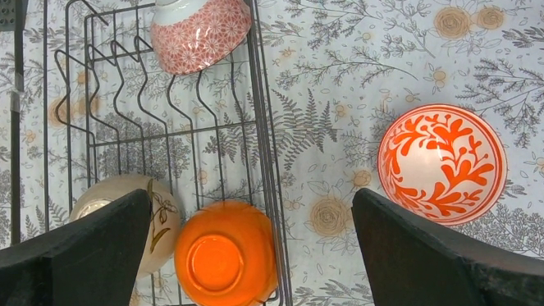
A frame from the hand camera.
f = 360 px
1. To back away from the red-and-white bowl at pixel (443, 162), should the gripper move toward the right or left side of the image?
Left
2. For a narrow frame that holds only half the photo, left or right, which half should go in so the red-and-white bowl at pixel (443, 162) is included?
Right
